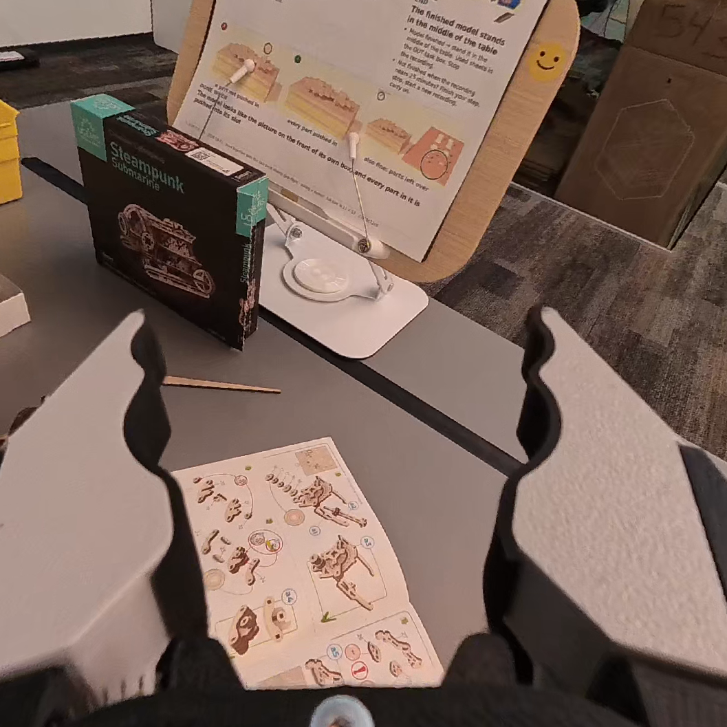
Q1. how far away is the spot at pixel <703, 113> from the camera in this shot
No need to be exact.
A1. 2.21 meters

Q2. Which one is more in the foreground, the spot at pixel <701, 252> or the spot at pixel <420, 105>?
A2. the spot at pixel <420, 105>

Q3. Which has the larger distance to the camera, the spot at pixel <265, 302> or the spot at pixel <695, 165>?
A3. the spot at pixel <695, 165>

Q4. Say the depth of the spot at pixel <485, 58>. No need to be exact.
A4. 0.39 meters

Q5. Estimate the distance between the camera and the spot at pixel <40, 356>. No need to be exact.
A5. 0.47 meters

Q6. Please estimate how far the spot at pixel <695, 165> lies from the spot at pixel <703, 113>. No need to be exact.
A6. 0.20 meters

